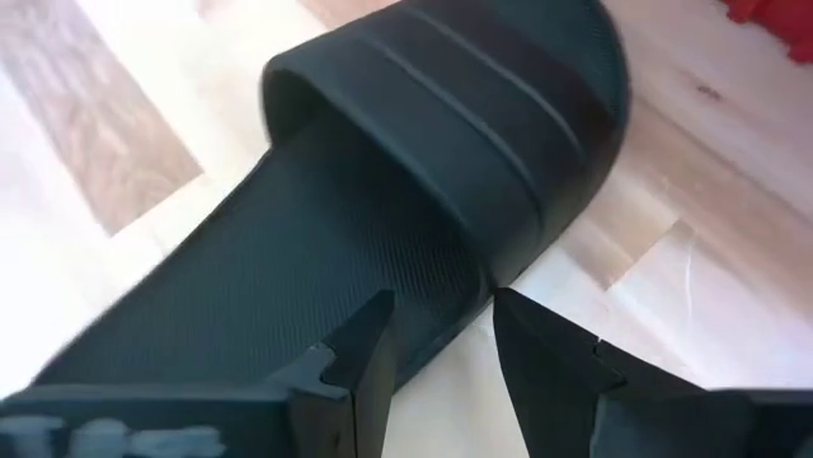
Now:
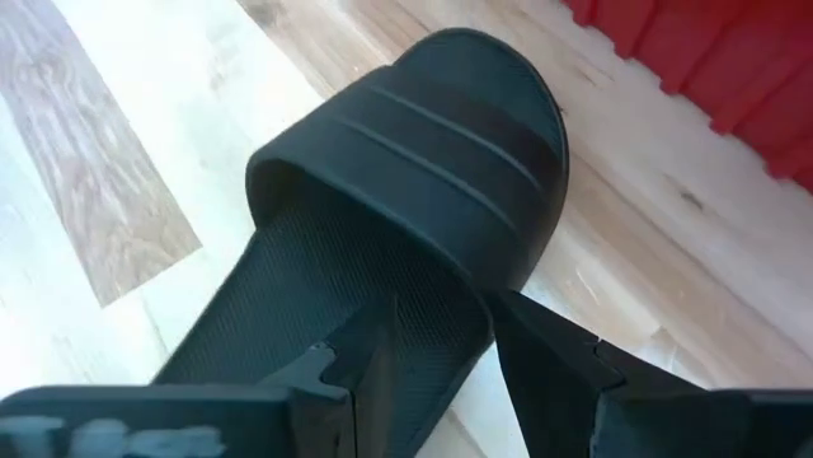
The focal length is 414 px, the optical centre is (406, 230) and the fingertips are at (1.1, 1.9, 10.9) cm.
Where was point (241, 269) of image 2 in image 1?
[245, 189]
